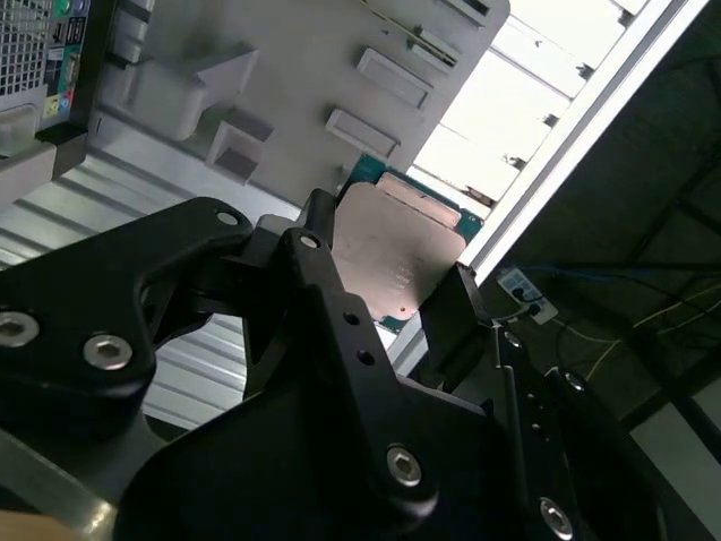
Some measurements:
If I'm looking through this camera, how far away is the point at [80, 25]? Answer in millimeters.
300 mm
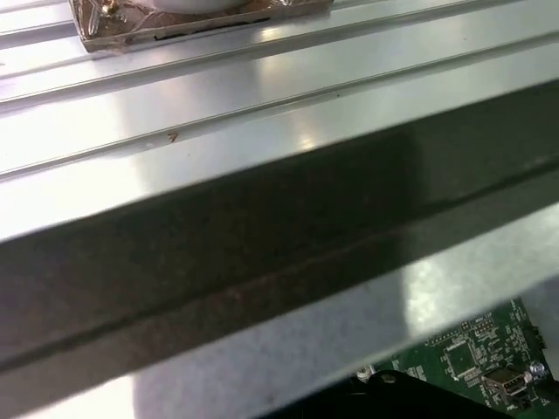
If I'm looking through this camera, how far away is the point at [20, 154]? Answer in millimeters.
192 mm
